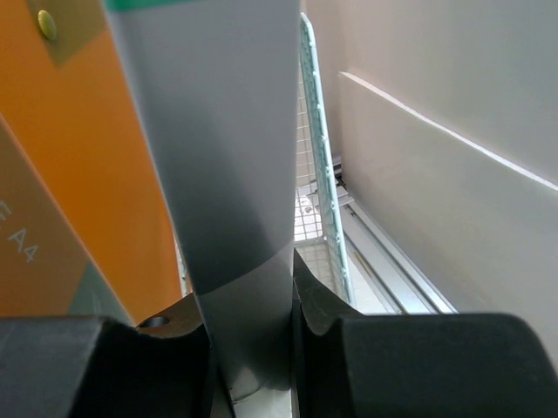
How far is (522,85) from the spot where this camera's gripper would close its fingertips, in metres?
0.201

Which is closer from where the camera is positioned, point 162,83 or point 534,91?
point 162,83

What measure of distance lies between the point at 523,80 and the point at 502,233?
4.68 inches

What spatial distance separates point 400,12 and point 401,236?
23.9 centimetres

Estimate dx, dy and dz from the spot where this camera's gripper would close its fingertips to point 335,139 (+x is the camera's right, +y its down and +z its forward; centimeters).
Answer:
(8.6, -12.6, 36.5)

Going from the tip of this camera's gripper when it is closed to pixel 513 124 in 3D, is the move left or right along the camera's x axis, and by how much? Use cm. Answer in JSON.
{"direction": "right", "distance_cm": 16.5}

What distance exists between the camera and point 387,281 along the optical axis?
0.370 metres

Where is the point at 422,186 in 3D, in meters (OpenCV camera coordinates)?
(0.147, -0.026, 0.357)

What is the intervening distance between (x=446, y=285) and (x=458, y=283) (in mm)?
14

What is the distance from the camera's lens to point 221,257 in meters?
0.064

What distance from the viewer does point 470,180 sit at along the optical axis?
0.951ft

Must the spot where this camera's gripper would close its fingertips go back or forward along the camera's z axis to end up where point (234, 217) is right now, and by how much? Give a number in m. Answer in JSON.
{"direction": "back", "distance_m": 0.089}

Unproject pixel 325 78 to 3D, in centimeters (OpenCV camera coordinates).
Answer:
(5.9, -17.3, 44.8)

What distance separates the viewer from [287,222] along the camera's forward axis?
2.69 inches

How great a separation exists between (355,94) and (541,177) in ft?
0.800

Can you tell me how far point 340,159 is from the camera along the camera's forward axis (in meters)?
0.521

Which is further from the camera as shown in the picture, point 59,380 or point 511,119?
point 511,119

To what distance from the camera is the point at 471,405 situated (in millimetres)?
28

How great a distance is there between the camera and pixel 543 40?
0.196 metres

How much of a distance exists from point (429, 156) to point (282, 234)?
0.304 m

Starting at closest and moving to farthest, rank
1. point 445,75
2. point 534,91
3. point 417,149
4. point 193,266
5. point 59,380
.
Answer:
point 59,380 → point 193,266 → point 534,91 → point 445,75 → point 417,149

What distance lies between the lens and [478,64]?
0.803 ft

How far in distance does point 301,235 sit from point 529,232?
235mm

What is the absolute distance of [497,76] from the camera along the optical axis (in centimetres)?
23.3

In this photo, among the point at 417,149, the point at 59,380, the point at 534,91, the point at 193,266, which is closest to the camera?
the point at 59,380

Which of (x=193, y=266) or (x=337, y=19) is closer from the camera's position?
(x=193, y=266)

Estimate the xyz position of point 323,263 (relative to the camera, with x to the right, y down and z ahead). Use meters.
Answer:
(0.048, 0.058, 0.384)
